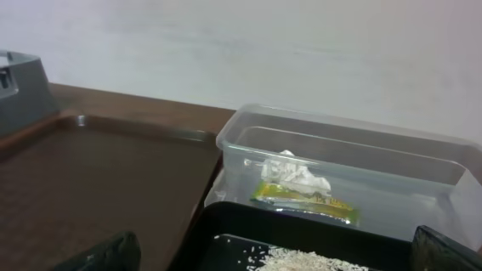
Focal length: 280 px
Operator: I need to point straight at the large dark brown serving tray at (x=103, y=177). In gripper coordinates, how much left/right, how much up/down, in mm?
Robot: 231 mm left, then 117 mm down
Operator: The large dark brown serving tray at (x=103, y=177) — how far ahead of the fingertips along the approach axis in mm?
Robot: around 255 mm
